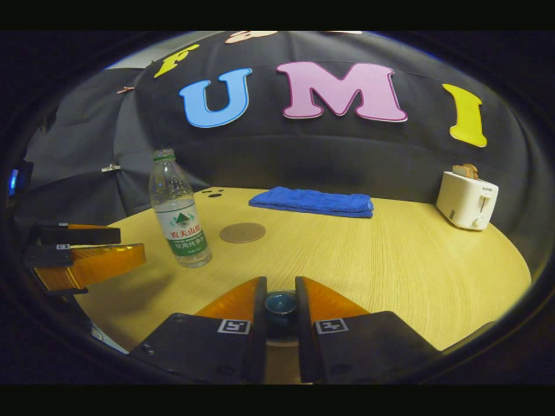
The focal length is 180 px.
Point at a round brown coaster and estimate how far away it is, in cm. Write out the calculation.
Location: (243, 232)
Edges: (219, 233), (265, 233)
Apparent size = 265 - 219 = 46 px
Actual size ≈ 10.9 cm
Depth = focal length × actual size / apparent size = 180 × 10.9 / 46 = 42.7 cm
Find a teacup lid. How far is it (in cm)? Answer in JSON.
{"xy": [280, 304], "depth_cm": 10.5}
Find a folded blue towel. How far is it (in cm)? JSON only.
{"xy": [313, 203], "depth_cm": 53.0}
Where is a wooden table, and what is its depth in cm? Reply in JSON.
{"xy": [400, 260], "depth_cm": 27.7}
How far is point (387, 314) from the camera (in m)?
0.068
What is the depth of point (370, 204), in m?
0.489
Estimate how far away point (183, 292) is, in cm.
23.0
